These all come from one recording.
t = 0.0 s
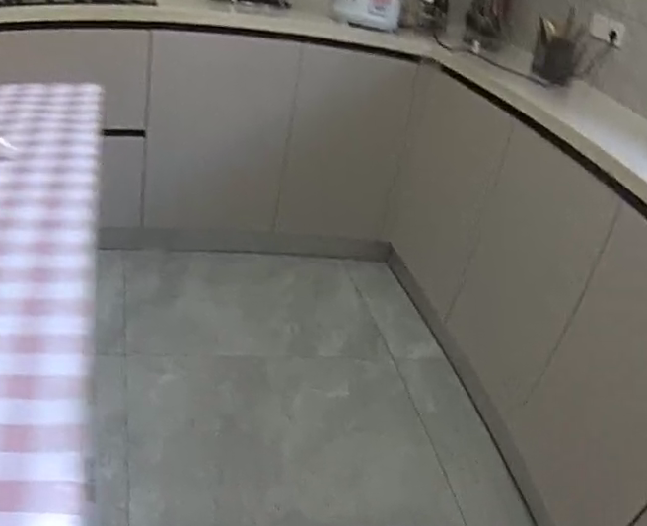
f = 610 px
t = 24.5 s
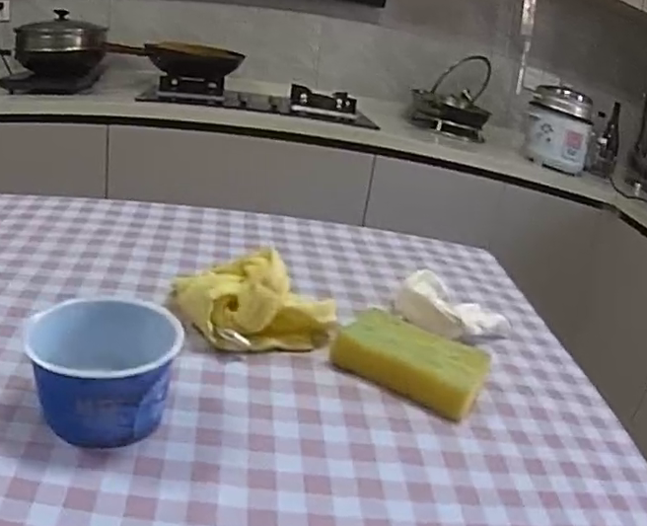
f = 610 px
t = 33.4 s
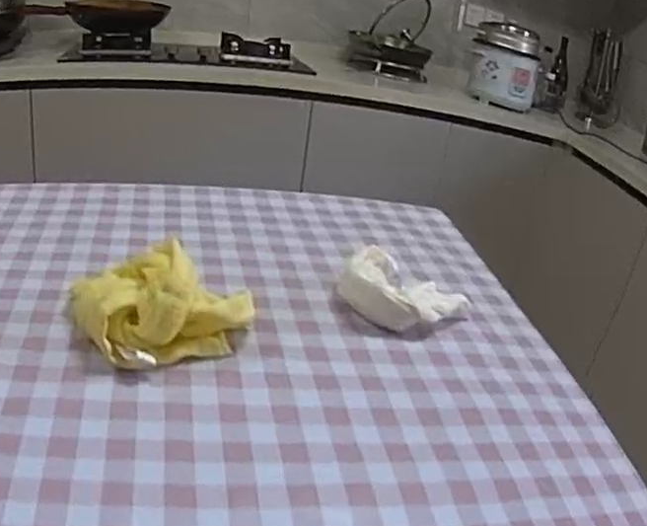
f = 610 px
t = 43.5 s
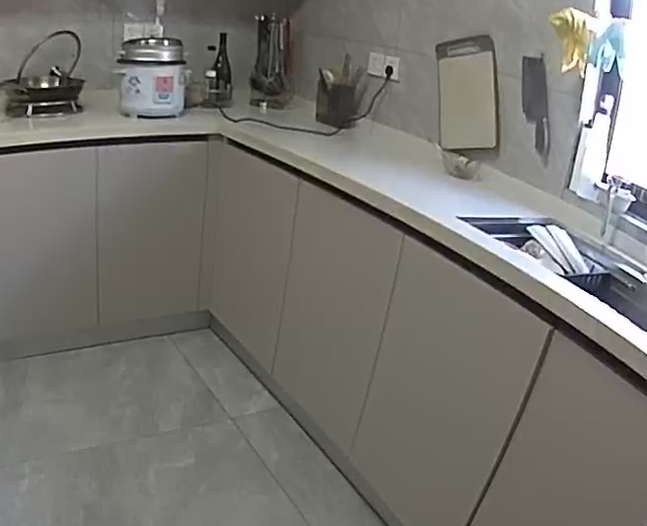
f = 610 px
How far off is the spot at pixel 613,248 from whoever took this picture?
~146cm
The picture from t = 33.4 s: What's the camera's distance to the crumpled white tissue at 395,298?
~40cm
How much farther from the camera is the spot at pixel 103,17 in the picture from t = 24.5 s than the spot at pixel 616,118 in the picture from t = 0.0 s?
33cm
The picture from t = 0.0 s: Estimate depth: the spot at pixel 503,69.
~179cm
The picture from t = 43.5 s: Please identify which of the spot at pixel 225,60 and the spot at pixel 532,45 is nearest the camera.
the spot at pixel 532,45
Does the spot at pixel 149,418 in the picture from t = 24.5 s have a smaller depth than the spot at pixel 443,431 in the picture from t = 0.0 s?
yes
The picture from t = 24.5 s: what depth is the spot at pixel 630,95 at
~231cm
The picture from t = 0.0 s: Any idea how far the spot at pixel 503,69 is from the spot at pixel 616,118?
~38cm
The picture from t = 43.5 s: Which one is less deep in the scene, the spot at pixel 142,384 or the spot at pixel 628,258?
the spot at pixel 628,258
